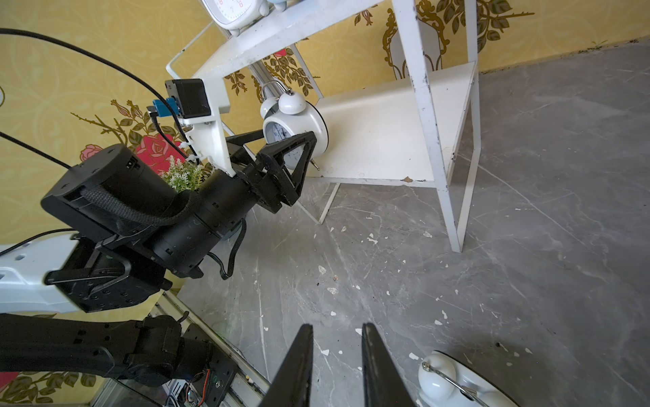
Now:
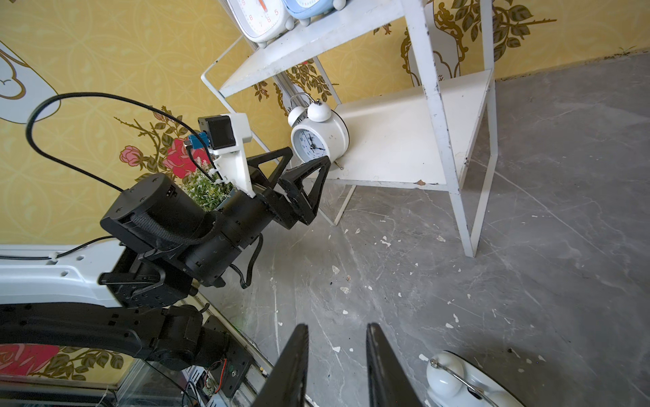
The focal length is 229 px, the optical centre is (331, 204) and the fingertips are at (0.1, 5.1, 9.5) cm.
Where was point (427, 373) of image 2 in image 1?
[418, 374]
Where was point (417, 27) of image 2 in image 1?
[404, 10]
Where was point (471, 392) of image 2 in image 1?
[464, 394]
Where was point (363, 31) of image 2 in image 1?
[344, 15]
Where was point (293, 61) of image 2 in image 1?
[268, 49]
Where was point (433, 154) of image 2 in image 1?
[420, 150]
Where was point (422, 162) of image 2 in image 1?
[408, 158]
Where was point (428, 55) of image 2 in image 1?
[417, 42]
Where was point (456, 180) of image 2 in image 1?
[444, 177]
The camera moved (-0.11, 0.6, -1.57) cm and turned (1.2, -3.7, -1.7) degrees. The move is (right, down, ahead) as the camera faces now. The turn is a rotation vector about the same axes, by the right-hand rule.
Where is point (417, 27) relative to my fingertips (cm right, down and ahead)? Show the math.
Same point in image 1: (404, 10)
Lens distortion: small
With the camera's turn undone = (404, 10) rotated by (-1.2, 3.7, 1.7) degrees = (425, 16)
Parallax in y = 16 − 27 = -11 px
Pixels from centre = 16 − 204 = -188 px
Depth = (focal length × move down − pixels from centre × move ahead) / parallax = (229 × 0.6 − (-188) × (-1.57)) / (-11) = (137.4 − 295.16) / (-11) = -157.76 / (-11) = 14.3 cm
Right of the camera ≈ 5.4 cm
Down from the camera ≈ -10.3 cm
Offset = (right, down, depth) − fingertips = (5.4, -10.3, 14.3) − (0.1, 5.1, 9.5) = (5.3, -15.4, 4.8) cm
Between the fingers? no
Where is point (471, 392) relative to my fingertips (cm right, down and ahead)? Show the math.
Same point in image 1: (464, 394)
Lens distortion: small
With the camera's turn undone = (464, 394) rotated by (-1.2, 3.7, 1.7) degrees = (481, 415)
Parallax in y = 415 − 392 = 23 px
Pixels from centre = 415 − 204 = 211 px
Depth = (focal length × move down − pixels from centre × move ahead) / parallax = (229 × 0.6 − 211 × (-1.57)) / 23 = (137.4 − (-331.27)) / 23 = 468.67 / 23 = 20.4 cm
Right of the camera ≈ 12.5 cm
Down from the camera ≈ 15.7 cm
Offset = (right, down, depth) − fingertips = (12.5, 15.7, 20.4) − (0.1, 5.1, 9.5) = (12.4, 10.6, 10.9) cm
Between the fingers? no
